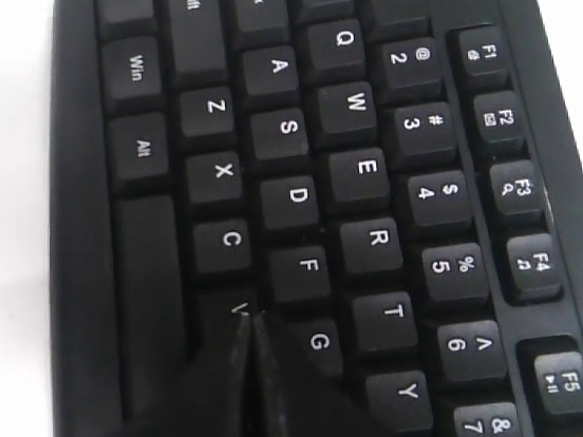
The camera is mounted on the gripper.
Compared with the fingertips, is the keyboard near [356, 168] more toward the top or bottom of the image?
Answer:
Top.
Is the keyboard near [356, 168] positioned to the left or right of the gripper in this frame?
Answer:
right
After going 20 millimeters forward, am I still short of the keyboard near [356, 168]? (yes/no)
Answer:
Yes.
